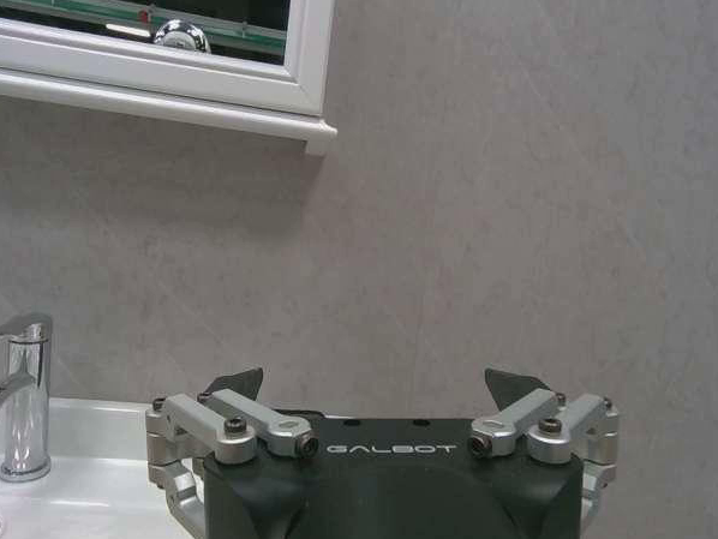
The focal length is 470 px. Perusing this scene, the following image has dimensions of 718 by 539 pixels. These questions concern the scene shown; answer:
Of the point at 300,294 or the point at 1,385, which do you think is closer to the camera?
the point at 1,385

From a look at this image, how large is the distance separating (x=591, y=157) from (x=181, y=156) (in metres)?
0.579

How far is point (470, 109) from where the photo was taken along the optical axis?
65.7 centimetres

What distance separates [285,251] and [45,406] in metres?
0.335

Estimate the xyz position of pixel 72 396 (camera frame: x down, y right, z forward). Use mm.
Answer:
(166, -373, 599)

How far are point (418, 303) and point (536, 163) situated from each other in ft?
0.867

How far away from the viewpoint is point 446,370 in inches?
26.80

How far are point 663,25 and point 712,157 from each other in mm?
213

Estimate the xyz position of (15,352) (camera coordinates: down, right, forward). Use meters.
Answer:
(0.091, -0.377, 0.503)

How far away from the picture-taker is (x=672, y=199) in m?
0.718

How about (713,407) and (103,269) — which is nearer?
(103,269)

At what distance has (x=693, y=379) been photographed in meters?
0.743

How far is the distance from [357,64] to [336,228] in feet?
0.730

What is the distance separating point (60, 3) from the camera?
0.508 metres

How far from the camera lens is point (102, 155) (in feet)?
1.918

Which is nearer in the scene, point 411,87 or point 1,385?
point 1,385

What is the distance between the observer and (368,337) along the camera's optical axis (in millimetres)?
659

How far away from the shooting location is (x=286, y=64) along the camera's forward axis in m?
0.515

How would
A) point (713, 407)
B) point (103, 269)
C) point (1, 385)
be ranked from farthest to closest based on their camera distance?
point (713, 407) → point (103, 269) → point (1, 385)

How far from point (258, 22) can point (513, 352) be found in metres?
0.559

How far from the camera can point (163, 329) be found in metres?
0.612

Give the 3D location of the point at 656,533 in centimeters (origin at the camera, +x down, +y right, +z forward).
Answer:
(42.4, 47.6, 75.1)

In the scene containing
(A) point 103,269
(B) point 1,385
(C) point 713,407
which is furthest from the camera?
(C) point 713,407
